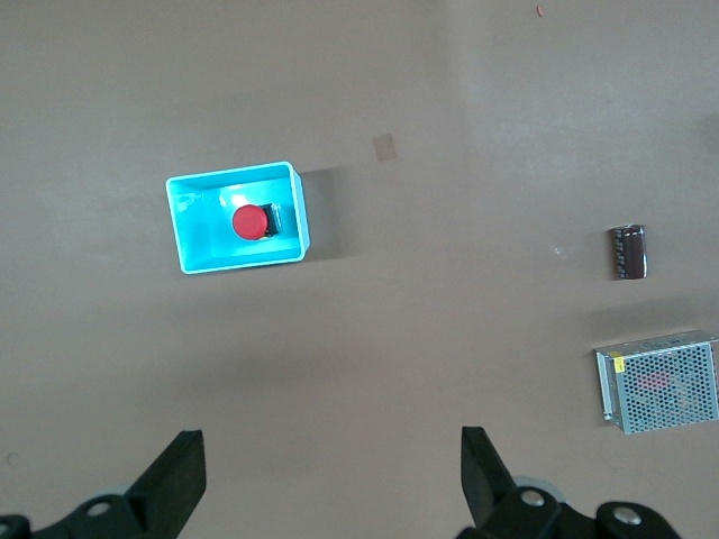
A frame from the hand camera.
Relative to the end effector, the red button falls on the left.
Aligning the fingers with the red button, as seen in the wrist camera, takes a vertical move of 8.9 centimeters up.
